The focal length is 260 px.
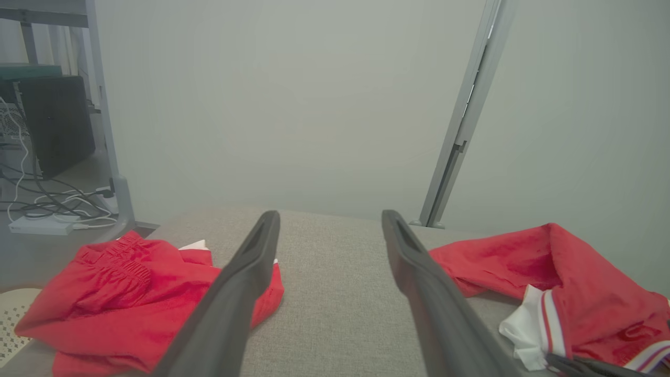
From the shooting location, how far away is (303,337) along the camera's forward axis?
233 mm

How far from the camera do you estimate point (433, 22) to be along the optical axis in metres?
0.61

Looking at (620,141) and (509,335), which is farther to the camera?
(620,141)

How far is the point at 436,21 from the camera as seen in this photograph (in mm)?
607

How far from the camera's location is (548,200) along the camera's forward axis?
750 millimetres

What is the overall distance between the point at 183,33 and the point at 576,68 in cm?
98.2

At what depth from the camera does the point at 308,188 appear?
0.76 metres

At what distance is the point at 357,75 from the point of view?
2.128 ft

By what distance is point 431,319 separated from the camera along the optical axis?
6.4cm

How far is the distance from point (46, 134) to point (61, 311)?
131.9 cm

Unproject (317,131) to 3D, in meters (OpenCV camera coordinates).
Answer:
(-0.044, -0.136, 0.698)

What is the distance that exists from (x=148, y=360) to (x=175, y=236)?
0.22m

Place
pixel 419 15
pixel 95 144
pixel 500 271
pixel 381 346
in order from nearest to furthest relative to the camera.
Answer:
1. pixel 381 346
2. pixel 500 271
3. pixel 419 15
4. pixel 95 144

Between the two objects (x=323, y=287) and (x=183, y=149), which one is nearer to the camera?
(x=323, y=287)

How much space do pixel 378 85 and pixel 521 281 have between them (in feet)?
1.70

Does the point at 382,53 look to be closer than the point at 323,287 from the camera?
No

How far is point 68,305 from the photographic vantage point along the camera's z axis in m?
0.20

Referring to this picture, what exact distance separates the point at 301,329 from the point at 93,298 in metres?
0.18

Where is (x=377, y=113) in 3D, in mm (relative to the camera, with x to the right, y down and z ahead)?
(114, -180, 682)

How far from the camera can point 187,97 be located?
66.4 centimetres

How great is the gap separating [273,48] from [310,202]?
0.42m

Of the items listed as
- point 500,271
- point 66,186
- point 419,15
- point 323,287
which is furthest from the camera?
point 66,186

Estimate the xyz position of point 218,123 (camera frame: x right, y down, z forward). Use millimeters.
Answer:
(-309, -155, 692)
